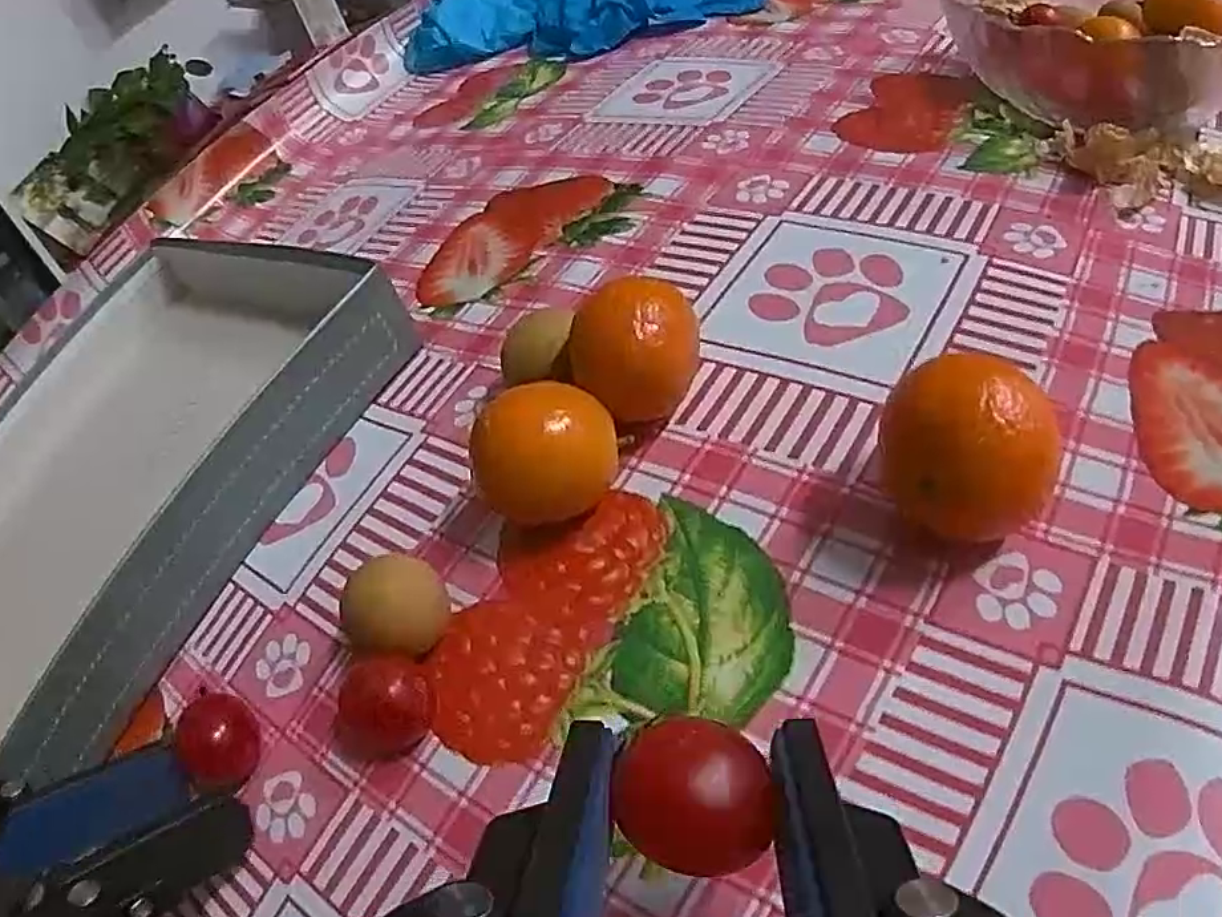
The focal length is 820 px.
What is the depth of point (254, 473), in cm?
21.9
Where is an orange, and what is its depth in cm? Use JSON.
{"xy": [970, 441], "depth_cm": 14.8}
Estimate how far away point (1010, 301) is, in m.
0.210
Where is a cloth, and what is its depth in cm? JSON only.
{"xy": [586, 15], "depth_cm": 39.8}
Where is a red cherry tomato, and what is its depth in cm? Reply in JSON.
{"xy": [690, 783], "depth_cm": 10.9}
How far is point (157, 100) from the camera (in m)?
1.237
